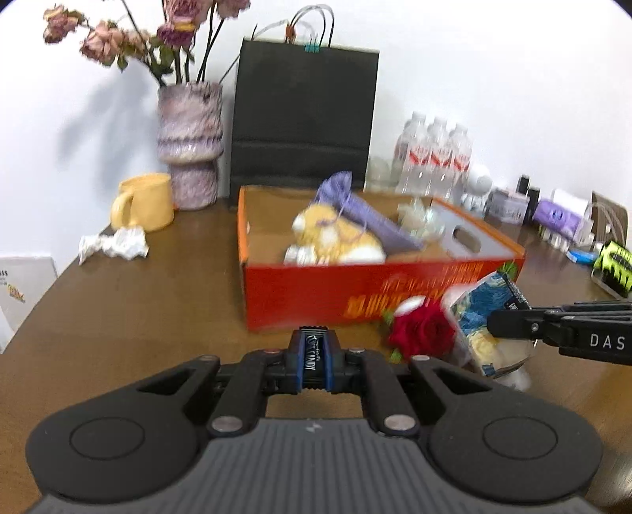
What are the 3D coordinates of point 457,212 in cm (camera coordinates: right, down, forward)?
(22.9, -8.5, 43.1)

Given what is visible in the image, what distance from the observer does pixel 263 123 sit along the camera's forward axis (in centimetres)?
47.7

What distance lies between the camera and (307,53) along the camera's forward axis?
434 mm

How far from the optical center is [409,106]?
602 mm

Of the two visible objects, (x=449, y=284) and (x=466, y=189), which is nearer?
(x=449, y=284)

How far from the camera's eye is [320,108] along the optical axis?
481 mm

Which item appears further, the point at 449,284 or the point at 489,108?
the point at 489,108

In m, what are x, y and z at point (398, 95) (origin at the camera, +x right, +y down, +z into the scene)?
(0.194, -0.394, 0.587)

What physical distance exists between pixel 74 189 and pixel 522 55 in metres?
1.291

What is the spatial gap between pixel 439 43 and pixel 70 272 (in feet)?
2.857

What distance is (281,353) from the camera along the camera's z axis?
0.106m

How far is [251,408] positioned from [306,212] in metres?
0.274

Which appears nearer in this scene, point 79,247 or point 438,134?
point 79,247

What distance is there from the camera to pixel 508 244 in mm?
327

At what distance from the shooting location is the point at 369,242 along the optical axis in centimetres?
31.8

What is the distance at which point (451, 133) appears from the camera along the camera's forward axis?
63.1 centimetres

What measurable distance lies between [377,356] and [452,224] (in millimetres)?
411
